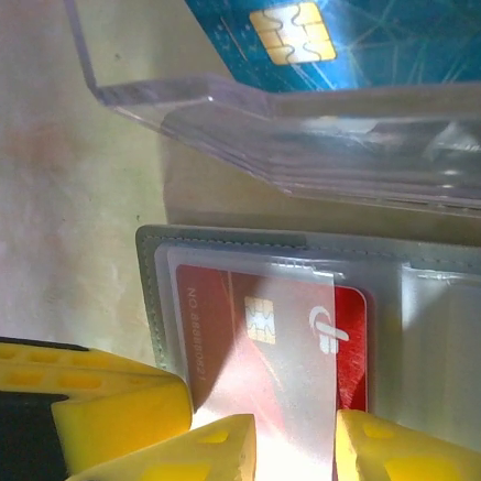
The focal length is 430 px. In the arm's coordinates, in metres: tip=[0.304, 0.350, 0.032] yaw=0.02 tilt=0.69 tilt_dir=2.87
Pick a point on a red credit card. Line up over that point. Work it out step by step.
Red credit card: at (264, 331)
Spot straight below the gripper: (314, 417)
Gap right in the picture ≈ -0.013 m
Gap up in the picture ≈ 0.018 m
Picture right, in the arm's axes = (cos(yaw), sin(yaw)) = (cos(0.02), sin(0.02)) = (1.000, 0.020)
Picture up, in the arm's axes = (-sin(yaw), cos(yaw)) = (-0.020, 1.000)
Move = gap right × picture right + gap up × picture up = -0.013 × (1.000, 0.020) + 0.018 × (-0.020, 1.000) = (-0.013, 0.018) m
New position = tip + move = (0.304, 0.350) + (-0.013, 0.018) = (0.291, 0.368) m
Length of the move = √((-0.013)² + 0.018²) = 0.022 m
Lined up before the move (within 0.02 m)? 0.022 ≥ 0.02, so no
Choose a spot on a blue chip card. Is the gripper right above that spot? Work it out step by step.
Blue chip card: at (395, 33)
Spot straight below the gripper: (314, 417)
Gap right in the picture ≈ 0.026 m
Gap up in the picture ≈ 0.071 m
Picture right, in the arm's axes = (cos(yaw), sin(yaw)) = (cos(0.02), sin(0.02)) = (1.000, 0.020)
Picture up, in the arm's axes = (-sin(yaw), cos(yaw)) = (-0.020, 1.000)
Move = gap right × picture right + gap up × picture up = 0.026 × (1.000, 0.020) + 0.071 × (-0.020, 1.000) = (0.025, 0.072) m
New position = tip + move = (0.304, 0.350) + (0.025, 0.072) = (0.329, 0.422) m
Length of the move = √(0.025² + 0.072²) = 0.076 m
Lined up (within 0.02 m)? 0.076 ≥ 0.02, so no
